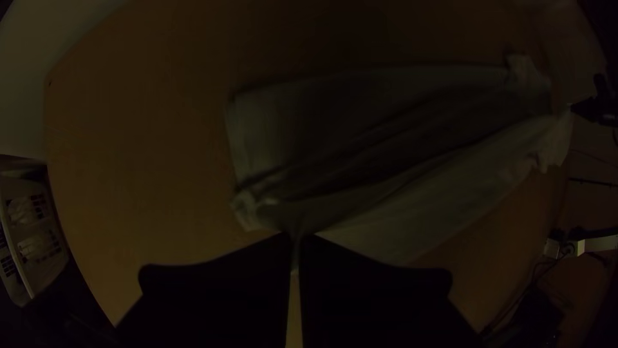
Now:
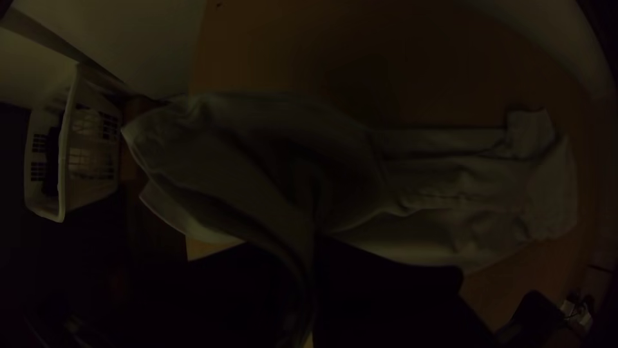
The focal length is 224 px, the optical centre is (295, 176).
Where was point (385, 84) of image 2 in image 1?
[183, 113]
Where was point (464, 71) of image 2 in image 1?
[305, 37]
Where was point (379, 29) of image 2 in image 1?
[176, 39]
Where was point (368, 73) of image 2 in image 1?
[163, 108]
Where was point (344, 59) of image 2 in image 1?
[139, 103]
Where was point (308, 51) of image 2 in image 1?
[110, 109]
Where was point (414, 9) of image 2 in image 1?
out of view
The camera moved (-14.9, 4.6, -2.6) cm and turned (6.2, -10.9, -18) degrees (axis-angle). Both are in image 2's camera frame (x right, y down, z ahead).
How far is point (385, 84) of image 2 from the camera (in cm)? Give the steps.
In image 1: (183, 113)
Lens distortion: too large to triangulate
Depth by eye ≈ 22.4 cm
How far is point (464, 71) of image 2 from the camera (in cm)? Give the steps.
In image 1: (305, 37)
Lens distortion: too large to triangulate
Depth by eye ≈ 21.3 cm
